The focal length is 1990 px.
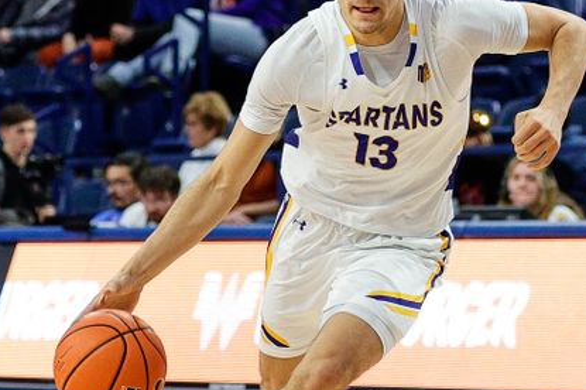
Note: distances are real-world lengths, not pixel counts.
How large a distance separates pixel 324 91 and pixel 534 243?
4.95 metres

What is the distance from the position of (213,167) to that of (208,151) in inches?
284

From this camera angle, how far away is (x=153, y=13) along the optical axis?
55.5 ft

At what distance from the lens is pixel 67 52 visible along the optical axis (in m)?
17.3

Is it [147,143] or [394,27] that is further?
[147,143]

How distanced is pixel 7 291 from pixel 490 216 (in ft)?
10.9

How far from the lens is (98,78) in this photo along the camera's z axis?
1680cm

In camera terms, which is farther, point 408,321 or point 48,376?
point 48,376

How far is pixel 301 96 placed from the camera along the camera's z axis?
255 inches

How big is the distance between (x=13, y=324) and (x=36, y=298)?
0.23 m

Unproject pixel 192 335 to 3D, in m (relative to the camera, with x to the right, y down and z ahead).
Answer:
(-0.61, 0.85, 12.12)

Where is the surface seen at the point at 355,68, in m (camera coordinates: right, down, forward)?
(0.20, -0.41, 6.43)

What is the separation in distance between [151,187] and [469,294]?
7.95ft

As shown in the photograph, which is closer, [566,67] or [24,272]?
[566,67]

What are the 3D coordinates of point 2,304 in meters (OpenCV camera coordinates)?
(-1.88, 0.71, 12.95)

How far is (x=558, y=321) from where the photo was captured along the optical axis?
10959 mm

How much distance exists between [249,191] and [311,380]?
292 inches

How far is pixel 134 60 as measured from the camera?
16842 mm

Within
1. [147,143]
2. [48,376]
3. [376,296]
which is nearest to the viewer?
[376,296]

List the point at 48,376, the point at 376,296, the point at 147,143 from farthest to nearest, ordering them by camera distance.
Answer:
the point at 147,143, the point at 48,376, the point at 376,296

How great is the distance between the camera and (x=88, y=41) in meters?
17.3

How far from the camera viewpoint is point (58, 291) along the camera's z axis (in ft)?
41.7

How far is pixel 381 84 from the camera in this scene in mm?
6450
